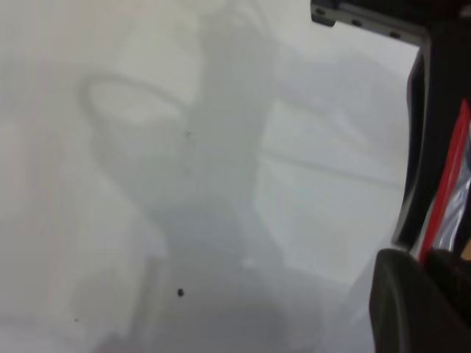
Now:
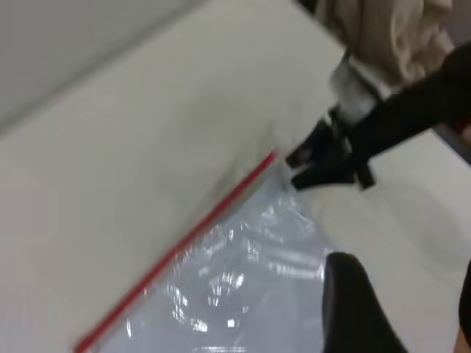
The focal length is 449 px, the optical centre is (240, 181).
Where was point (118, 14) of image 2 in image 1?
out of view
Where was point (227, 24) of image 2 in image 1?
out of view
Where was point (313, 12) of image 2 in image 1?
out of view
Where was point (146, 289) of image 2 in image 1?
out of view
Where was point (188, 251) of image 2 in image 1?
out of view
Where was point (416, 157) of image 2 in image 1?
out of view
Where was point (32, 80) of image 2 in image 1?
out of view
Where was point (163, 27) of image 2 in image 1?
out of view
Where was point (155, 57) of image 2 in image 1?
out of view
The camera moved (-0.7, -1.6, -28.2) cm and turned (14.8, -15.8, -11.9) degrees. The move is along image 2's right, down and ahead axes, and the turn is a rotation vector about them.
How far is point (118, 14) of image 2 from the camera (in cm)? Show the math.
Match in image 1: out of view, so can't triangulate
Estimated depth ≈ 51.6 cm
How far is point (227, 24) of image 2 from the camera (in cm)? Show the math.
Match in image 1: out of view, so can't triangulate
Estimated depth ≈ 70.3 cm
